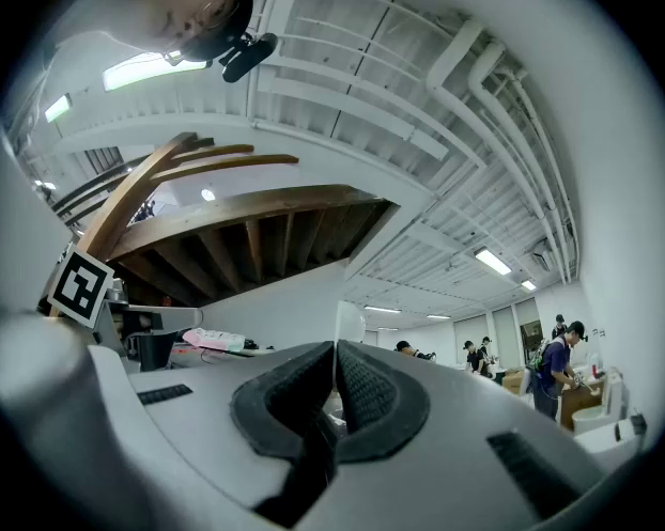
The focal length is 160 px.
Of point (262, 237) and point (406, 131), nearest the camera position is point (406, 131).
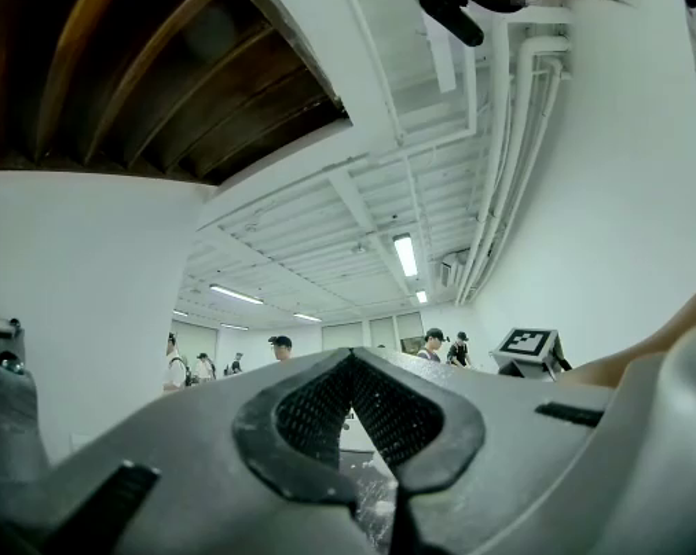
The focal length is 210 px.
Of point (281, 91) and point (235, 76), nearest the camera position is point (235, 76).
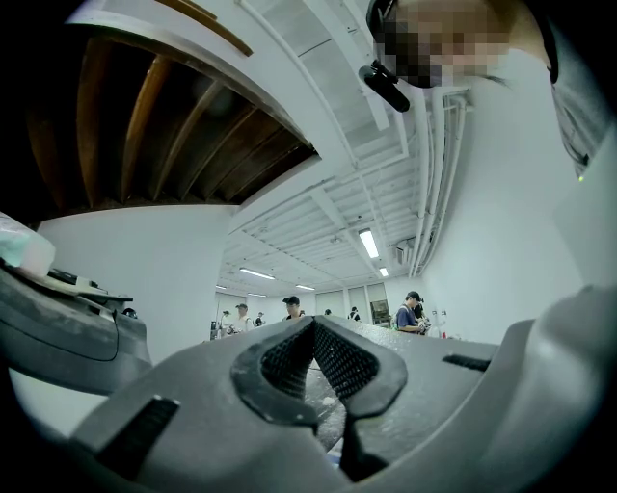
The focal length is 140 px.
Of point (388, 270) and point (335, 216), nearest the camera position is point (335, 216).
